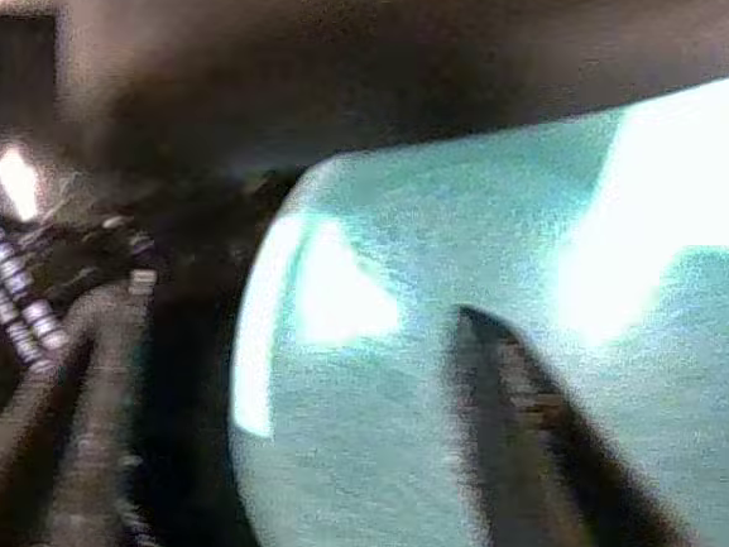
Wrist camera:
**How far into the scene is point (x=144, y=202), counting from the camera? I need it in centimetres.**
18.1

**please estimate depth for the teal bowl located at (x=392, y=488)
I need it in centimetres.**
15.9

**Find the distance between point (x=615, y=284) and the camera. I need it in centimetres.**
18.1

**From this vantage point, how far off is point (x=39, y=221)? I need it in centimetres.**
17.3

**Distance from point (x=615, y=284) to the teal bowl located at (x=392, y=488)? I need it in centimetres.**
6.3

